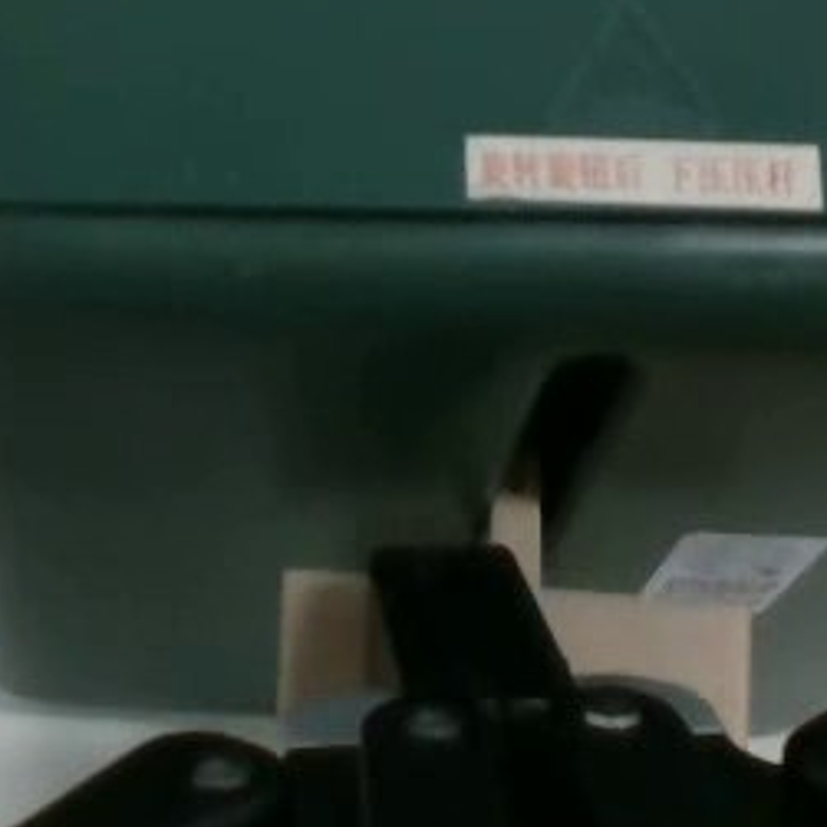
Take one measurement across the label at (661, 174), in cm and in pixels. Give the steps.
True size ~ 3.0 cm
Edge pixels: (465, 168), (821, 180)
Size in the image = sqrt((821 - 465)**2 + (180 - 168)**2) = 356 px
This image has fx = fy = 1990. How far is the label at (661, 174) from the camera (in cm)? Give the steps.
Depth = focal length * true size / size in the image = 1990 * 3.0 / 356 = 16.8 cm
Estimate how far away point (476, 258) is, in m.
0.17
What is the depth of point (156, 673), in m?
0.29
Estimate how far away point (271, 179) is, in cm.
17.2
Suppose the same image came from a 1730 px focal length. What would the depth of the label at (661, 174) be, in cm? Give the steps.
Depth = focal length * true size / size in the image = 1730 * 3.0 / 356 = 14.6 cm
